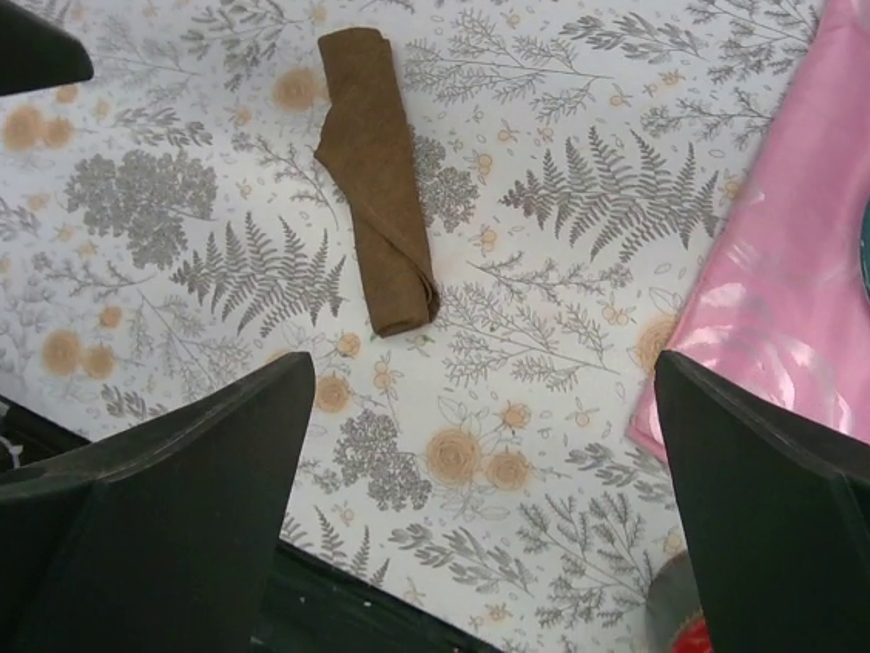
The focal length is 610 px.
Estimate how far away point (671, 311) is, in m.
0.425
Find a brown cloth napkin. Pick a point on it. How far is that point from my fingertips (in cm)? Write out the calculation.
Where the fingertips would meet: at (482, 367), depth ≈ 14.9 cm
Brown cloth napkin: at (366, 144), depth ≈ 45.2 cm
Ahead = object depth − fingertip depth = 45.2 − 14.9 = 30.3 cm
Right of the fingertips ≈ -9.0 cm
Down from the fingertips ≈ -12.7 cm
Distance = √(ahead² + right² + down²) = √(30.3² + (-9.0)² + (-12.7)²) = 34.1 cm
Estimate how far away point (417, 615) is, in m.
0.432
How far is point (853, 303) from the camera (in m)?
0.390
